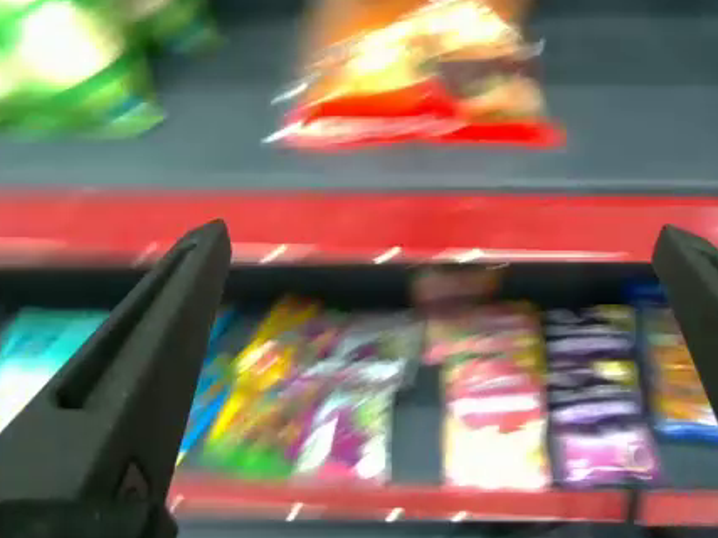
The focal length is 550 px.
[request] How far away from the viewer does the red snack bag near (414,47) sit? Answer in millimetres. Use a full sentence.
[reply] The red snack bag near (414,47) is at a depth of 344 millimetres.
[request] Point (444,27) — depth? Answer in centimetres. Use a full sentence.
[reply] From where the picture was taken, point (444,27) is about 34.0 centimetres away.
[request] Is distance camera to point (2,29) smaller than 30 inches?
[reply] Yes.
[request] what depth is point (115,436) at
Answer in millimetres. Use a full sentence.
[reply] The depth of point (115,436) is 78 millimetres.
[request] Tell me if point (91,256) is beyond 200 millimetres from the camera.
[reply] Yes.
